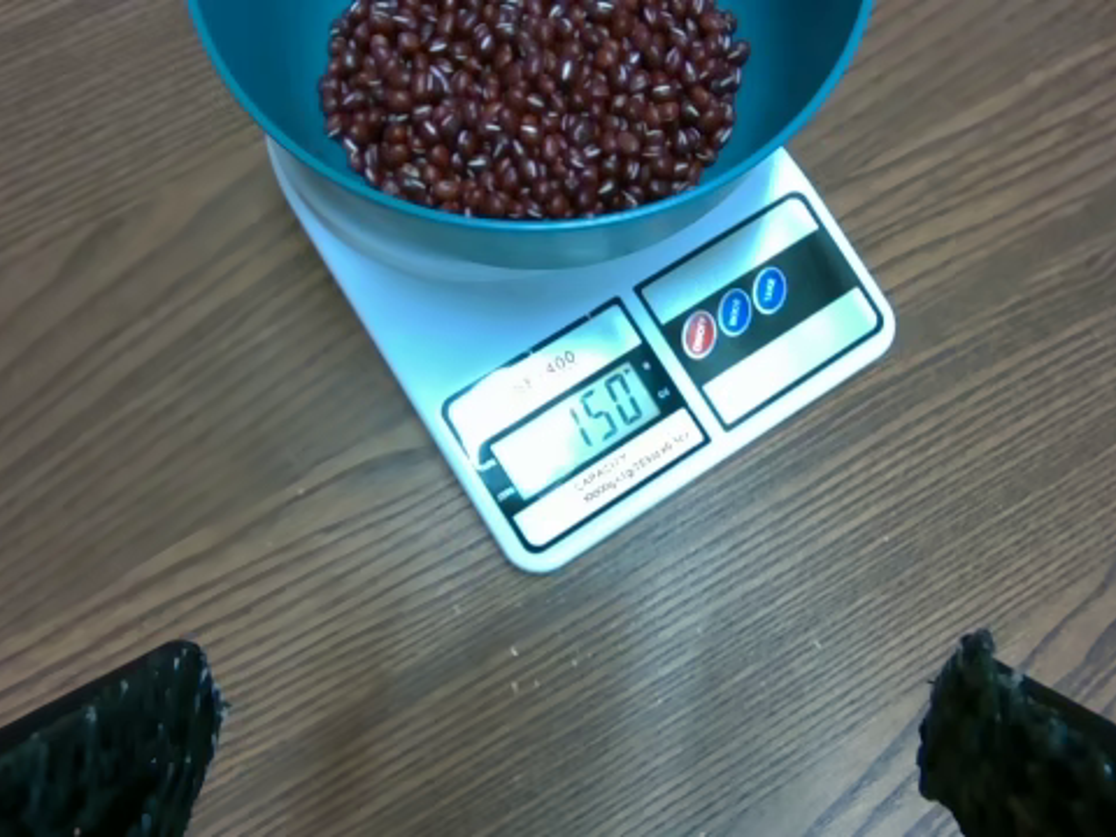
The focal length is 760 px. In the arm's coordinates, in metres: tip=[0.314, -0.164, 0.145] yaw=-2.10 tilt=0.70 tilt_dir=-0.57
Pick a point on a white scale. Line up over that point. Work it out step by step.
White scale: pixel (596, 375)
Where the gripper would land: (568, 640)
Gap right in the picture ≈ 0.008 m
Gap up in the picture ≈ 0.082 m
Picture right, in the arm's axes = (cos(yaw), sin(yaw)) = (cos(-2.10), sin(-2.10)) = (-0.505, -0.863)
Picture up, in the arm's axes = (-sin(yaw), cos(yaw)) = (0.863, -0.505)
Move = gap right × picture right + gap up × picture up = 0.008 × (-0.505, -0.863) + 0.082 × (0.863, -0.505) = (0.067, -0.048) m
New position = tip + move = (0.314, -0.164) + (0.067, -0.048) = (0.381, -0.212) m
Length of the move = √(0.067² + (-0.048)²) = 0.082 m
Lined up already (within 0.02 m)? 0.082 ≥ 0.02, so no
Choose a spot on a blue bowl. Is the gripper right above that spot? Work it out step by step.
Blue bowl: pixel (266, 36)
Where the gripper would land: (568, 640)
Gap right in the picture ≈ -0.084 m
Gap up in the picture ≈ 0.157 m
Picture right, in the arm's axes = (cos(yaw), sin(yaw)) = (cos(-2.10), sin(-2.10)) = (-0.505, -0.863)
Picture up, in the arm's axes = (-sin(yaw), cos(yaw)) = (0.863, -0.505)
Move = gap right × picture right + gap up × picture up = -0.084 × (-0.505, -0.863) + 0.157 × (0.863, -0.505) = (0.178, -0.007) m
New position = tip + move = (0.314, -0.164) + (0.178, -0.007) = (0.492, -0.171) m
Length of the move = √(0.178² + (-0.007)²) = 0.178 m
Lined up (within 0.02 m)? 0.178 ≥ 0.02, so no
